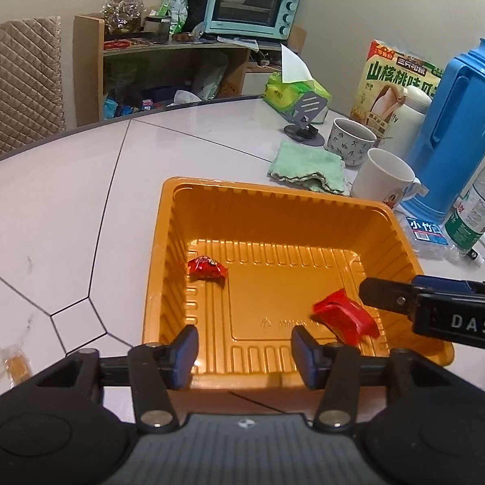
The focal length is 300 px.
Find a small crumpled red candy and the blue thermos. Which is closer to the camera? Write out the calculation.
Small crumpled red candy: pixel (207, 268), depth ≈ 29.7 cm
Blue thermos: pixel (462, 130), depth ≈ 35.4 cm
Depths: 29.7 < 35.4
Closer to the camera: small crumpled red candy
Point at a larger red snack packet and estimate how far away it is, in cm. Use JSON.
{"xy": [345, 315], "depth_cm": 27.7}
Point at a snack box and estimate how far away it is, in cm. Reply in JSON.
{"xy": [391, 81], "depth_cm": 50.7}
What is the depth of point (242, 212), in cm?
32.7
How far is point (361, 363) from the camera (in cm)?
9.0
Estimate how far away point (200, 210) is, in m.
0.318
